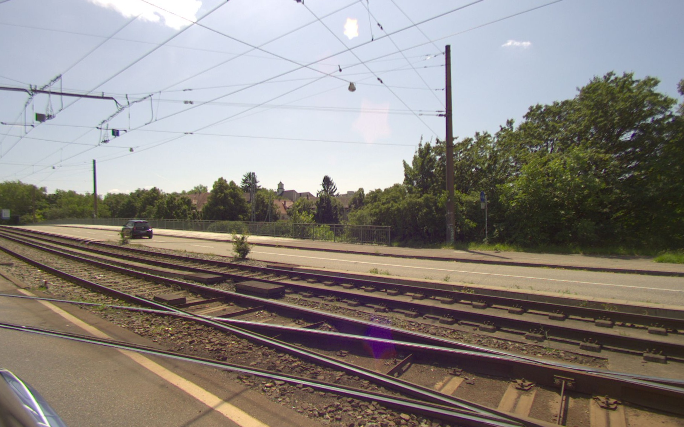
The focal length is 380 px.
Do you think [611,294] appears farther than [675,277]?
No

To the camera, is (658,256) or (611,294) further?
(658,256)

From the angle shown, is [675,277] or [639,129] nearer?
[675,277]

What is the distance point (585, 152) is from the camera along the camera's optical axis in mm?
20109

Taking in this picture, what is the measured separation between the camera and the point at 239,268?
12.7m

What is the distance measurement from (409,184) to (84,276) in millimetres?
19290

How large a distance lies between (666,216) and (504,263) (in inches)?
550

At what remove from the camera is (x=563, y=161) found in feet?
68.2

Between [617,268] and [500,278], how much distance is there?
5138mm

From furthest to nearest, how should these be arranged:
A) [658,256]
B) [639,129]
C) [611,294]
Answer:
[639,129]
[658,256]
[611,294]

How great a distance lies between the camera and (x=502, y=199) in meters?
21.4

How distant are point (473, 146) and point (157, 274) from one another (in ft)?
73.5

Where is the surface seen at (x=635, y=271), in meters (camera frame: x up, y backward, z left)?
(-1.80, -12.29, -9.38)

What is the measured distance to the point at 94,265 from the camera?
44.3 ft

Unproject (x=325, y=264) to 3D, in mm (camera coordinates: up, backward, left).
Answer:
(-1852, -13976, 619)

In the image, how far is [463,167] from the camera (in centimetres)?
2491

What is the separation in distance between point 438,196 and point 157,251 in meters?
17.2

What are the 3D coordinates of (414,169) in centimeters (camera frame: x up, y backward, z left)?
(294, -2572, -489)

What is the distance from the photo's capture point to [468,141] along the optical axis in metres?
27.0

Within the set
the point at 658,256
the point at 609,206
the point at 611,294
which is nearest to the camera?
the point at 611,294

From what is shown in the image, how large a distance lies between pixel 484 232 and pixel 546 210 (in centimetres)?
341

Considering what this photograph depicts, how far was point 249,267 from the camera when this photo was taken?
12.5 meters

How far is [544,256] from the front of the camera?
16246 millimetres
